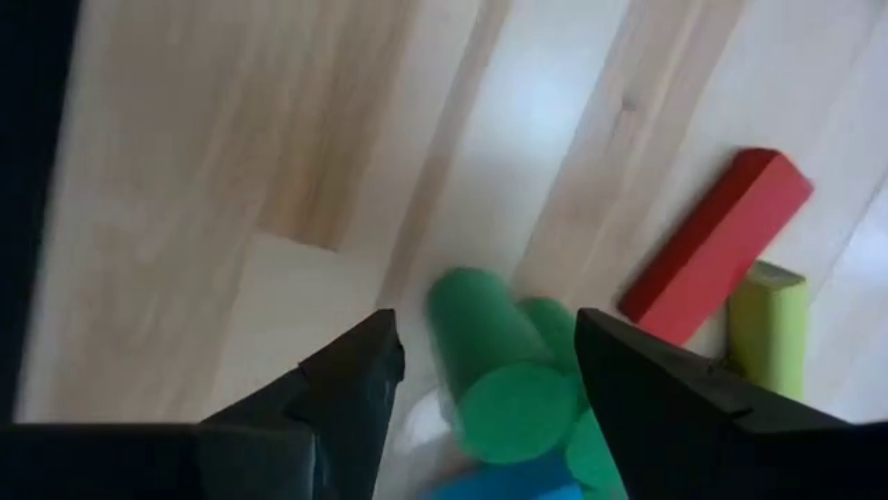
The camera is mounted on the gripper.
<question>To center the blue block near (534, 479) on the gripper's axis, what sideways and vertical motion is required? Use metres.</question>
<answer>0.020 metres right, 0.081 metres down.</answer>
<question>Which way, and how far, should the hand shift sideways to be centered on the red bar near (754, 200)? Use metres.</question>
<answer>0.091 metres right.</answer>
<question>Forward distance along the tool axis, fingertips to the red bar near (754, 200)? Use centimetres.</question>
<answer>~5.2 centimetres.</answer>
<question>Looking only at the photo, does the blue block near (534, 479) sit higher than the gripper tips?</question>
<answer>No.</answer>
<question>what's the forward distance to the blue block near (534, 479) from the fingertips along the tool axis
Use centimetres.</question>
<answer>~3.0 centimetres.</answer>
